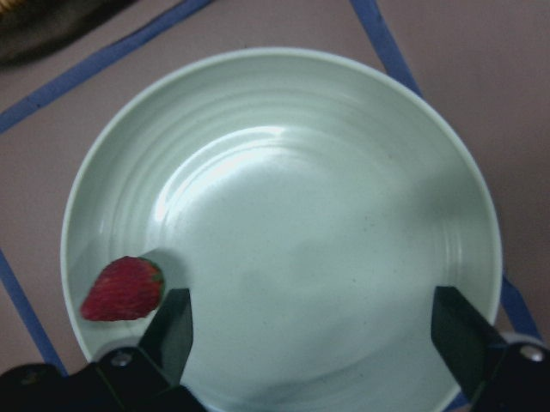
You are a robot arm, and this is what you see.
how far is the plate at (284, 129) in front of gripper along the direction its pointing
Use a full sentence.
The axial distance from the jaws to the plate at (284, 129) is 4.5 centimeters.
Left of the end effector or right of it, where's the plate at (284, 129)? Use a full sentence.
The side of the gripper that the plate at (284, 129) is on is the left.
